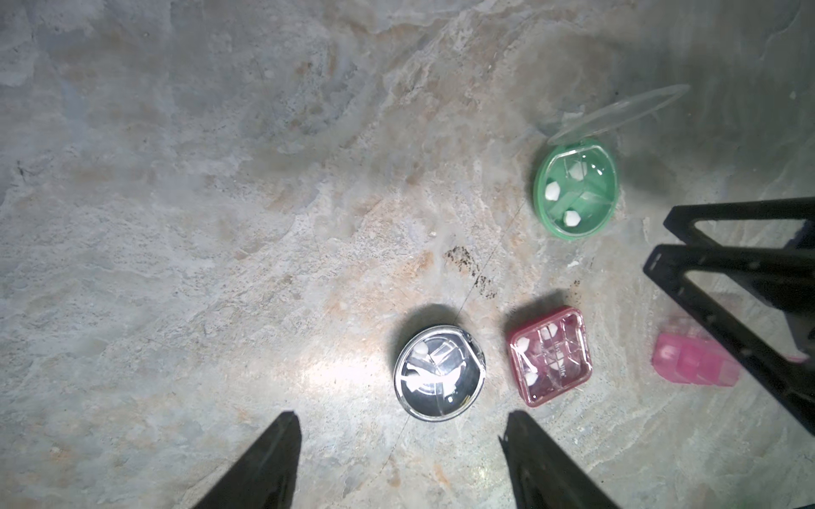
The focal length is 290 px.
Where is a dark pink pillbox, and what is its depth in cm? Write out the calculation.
Position in the image: (550, 357)
Edge pixels: (514, 375), (586, 338)
Size in the image = sqrt((586 - 514)^2 + (375 - 338)^2) = 81 px
Physical size ≈ 7.0 cm
Distance = focal length * physical size / size in the image = 290 * 7.0 / 81 = 25.1 cm
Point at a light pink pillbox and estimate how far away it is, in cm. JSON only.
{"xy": [692, 363], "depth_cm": 27.1}
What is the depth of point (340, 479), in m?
0.240
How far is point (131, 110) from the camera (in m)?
0.179
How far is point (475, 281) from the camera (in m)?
0.239
